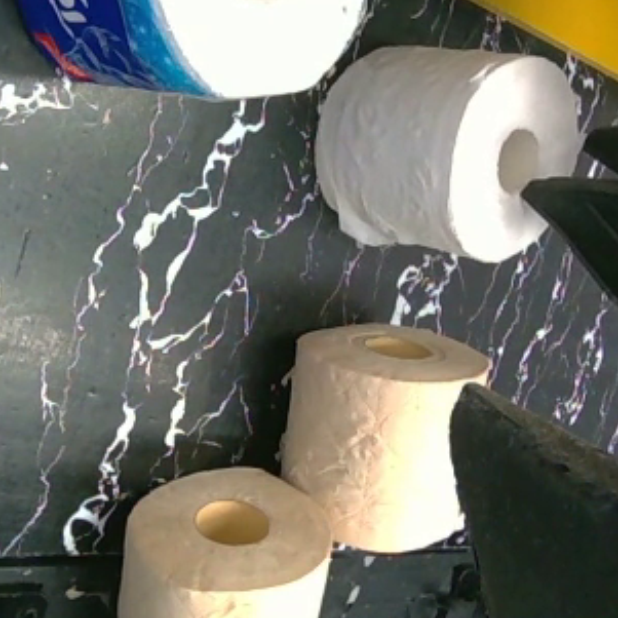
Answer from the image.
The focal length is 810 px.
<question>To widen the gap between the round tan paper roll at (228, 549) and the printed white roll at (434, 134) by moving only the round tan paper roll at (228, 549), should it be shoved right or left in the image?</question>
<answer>left</answer>
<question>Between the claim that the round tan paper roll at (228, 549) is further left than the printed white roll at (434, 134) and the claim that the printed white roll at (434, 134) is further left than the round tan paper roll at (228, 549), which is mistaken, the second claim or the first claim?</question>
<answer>the second claim</answer>
